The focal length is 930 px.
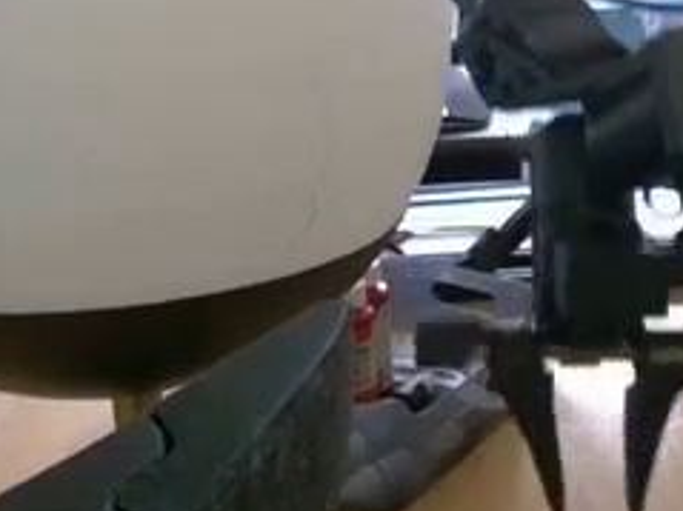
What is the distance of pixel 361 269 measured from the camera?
0.855 ft

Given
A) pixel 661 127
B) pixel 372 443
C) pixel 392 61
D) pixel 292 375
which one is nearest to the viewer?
pixel 292 375

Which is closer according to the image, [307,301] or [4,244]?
[4,244]

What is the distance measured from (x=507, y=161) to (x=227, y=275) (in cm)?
96.7

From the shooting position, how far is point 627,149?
438mm

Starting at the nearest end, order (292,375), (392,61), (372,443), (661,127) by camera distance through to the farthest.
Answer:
(292,375)
(392,61)
(661,127)
(372,443)

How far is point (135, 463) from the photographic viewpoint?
71 mm

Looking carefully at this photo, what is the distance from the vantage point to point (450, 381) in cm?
62.2

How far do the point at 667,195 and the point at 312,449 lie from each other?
1.301 feet

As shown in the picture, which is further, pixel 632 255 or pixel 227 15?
pixel 632 255

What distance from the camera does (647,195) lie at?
1.483 feet

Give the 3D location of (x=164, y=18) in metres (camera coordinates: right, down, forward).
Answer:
(-0.037, -0.051, 0.200)

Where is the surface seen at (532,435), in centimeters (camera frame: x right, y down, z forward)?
(9.9, 9.2, 47.4)

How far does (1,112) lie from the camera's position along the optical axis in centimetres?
19.9

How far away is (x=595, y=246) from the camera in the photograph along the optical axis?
44.9 cm

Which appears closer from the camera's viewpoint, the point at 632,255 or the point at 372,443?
the point at 632,255

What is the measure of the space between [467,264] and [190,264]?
1.892 ft

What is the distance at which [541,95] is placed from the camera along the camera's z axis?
49.1 cm

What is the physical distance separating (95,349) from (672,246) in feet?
1.105

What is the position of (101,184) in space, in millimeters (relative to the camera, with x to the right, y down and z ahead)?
(-50, -16, 204)

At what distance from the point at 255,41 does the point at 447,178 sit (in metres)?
0.969

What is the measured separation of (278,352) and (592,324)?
38.2 cm

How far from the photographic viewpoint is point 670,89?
0.414 meters
